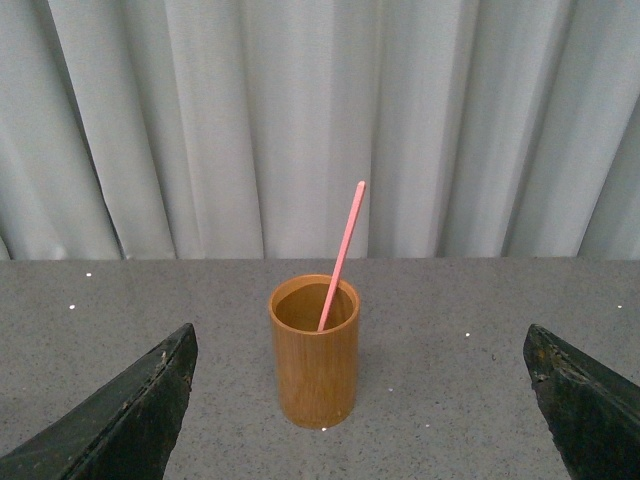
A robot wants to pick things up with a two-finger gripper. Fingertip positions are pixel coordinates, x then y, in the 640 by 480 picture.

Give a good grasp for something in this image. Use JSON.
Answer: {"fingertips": [[268, 291], [365, 296]]}

